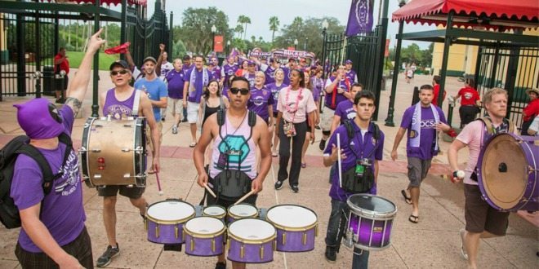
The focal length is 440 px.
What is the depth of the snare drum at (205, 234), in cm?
300.6
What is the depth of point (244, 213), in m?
3.40
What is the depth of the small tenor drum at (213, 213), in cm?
338.7
